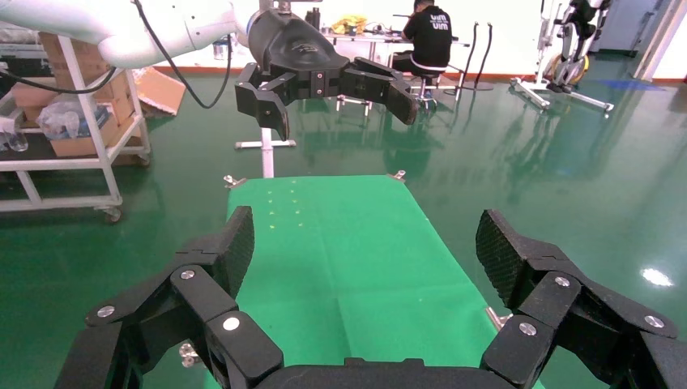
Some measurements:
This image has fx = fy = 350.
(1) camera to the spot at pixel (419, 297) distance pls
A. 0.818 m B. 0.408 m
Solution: A.
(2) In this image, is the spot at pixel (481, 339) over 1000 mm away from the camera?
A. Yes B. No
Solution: B.
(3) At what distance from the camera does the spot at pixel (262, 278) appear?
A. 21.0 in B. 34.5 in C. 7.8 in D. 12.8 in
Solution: B.
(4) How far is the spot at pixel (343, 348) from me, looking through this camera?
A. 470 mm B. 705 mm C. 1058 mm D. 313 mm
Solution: B.
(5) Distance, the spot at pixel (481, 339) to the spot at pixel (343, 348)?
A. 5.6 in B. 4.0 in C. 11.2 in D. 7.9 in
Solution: C.
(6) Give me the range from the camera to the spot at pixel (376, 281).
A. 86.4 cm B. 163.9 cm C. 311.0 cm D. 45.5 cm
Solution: A.
